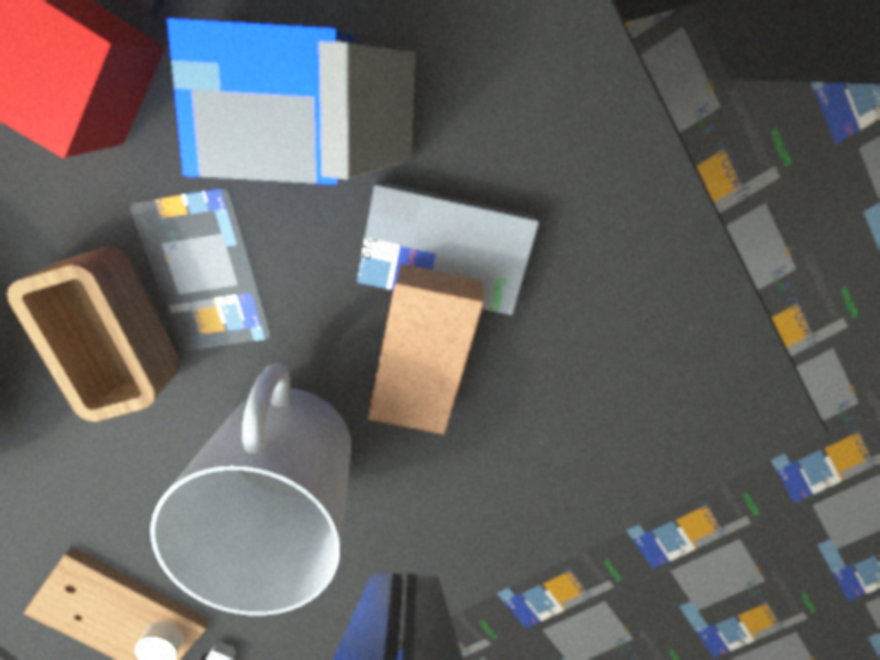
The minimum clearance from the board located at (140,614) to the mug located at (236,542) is 0.12 meters.
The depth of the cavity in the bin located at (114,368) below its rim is 0.03 meters.
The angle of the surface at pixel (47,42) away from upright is 90°.
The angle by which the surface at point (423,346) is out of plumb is 79°.
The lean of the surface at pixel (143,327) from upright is 0°.
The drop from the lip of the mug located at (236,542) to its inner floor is 0.09 meters.
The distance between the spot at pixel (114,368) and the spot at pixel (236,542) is 0.12 meters.
